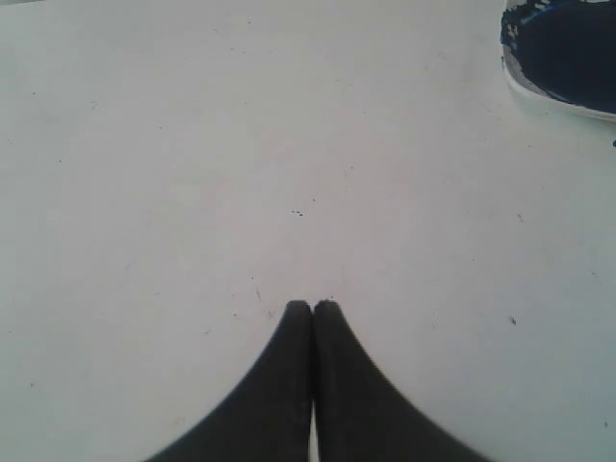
Find the distance between point <187, 268> and the camera.
28.2 cm
Between point <292, 192> and point <366, 33>, which is at greater depth?
Point <366, 33>
What's the distance between point <292, 192> and point <166, 144>?
11.4 cm
Measure the straight-line distance from point <187, 268> to point <358, 91>.
20.9 cm
what is the distance from camera to point <358, 91> minus the distance to point <176, 356>
15.4 cm
Which one is deeper in the image, point <166, 144> or point <278, 341>?
Point <166, 144>
